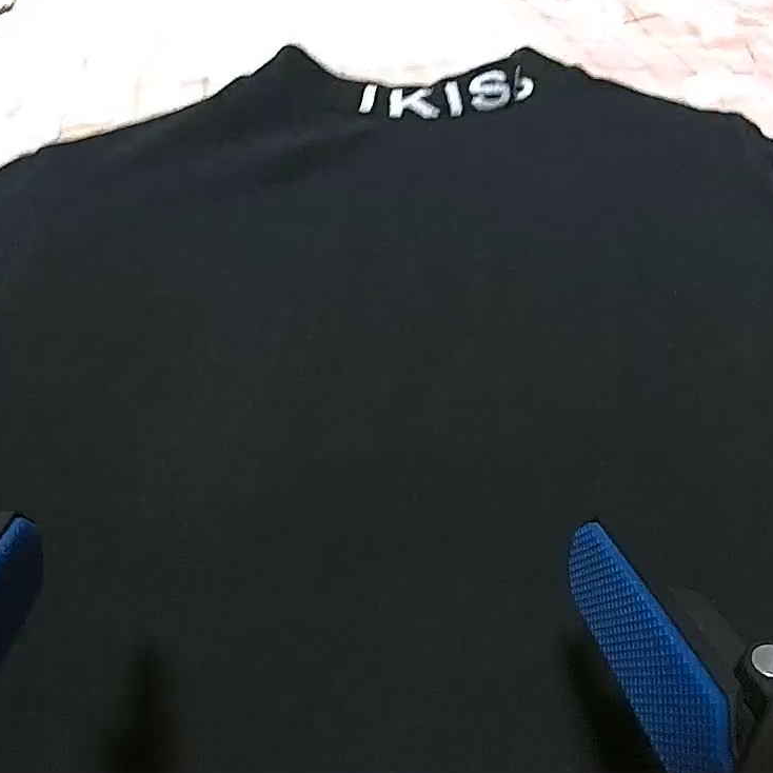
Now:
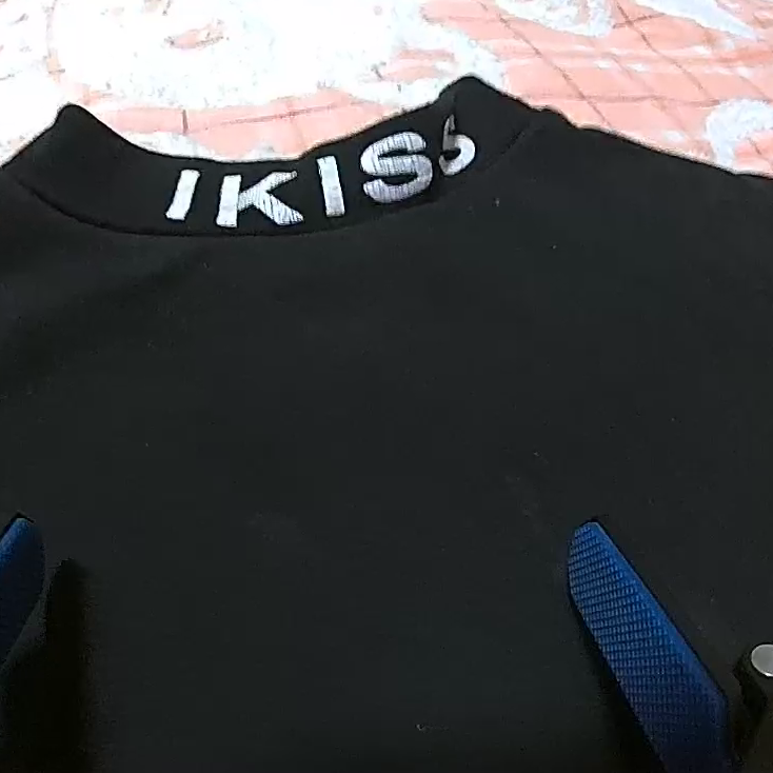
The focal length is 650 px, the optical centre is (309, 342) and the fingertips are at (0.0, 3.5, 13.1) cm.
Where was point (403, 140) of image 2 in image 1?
[494, 75]
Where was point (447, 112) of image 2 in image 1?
[515, 64]
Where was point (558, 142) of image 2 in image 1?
[581, 86]
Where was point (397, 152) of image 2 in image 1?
[491, 81]
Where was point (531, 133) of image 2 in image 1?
[564, 78]
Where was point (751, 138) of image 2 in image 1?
[718, 95]
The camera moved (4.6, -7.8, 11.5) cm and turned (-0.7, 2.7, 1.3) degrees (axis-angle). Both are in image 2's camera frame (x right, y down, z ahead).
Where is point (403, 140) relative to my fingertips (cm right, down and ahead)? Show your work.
Match in image 1: (494, 75)
Lens distortion: too large to triangulate
Depth ~ 17.2 cm
Right of the camera ~ 2.6 cm
Down from the camera ~ -5.6 cm
Offset = (right, down, depth) - fingertips = (2.6, -5.6, 17.2) - (0.0, 3.5, 13.1) = (2.6, -9.1, 4.1) cm
Between the fingers? no
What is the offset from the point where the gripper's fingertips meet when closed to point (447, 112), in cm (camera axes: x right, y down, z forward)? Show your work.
Match in image 1: (515, 64)
Lens distortion: too large to triangulate
Depth ~ 18.5 cm
Right of the camera ~ 4.2 cm
Down from the camera ~ -7.0 cm
Offset = (right, down, depth) - fingertips = (4.2, -7.0, 18.5) - (0.0, 3.5, 13.1) = (4.2, -10.5, 5.4) cm
Between the fingers? no
